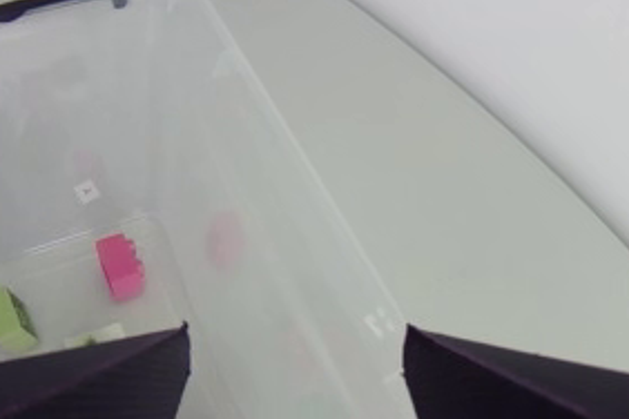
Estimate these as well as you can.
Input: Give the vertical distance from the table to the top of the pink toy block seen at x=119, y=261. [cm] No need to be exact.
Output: 4
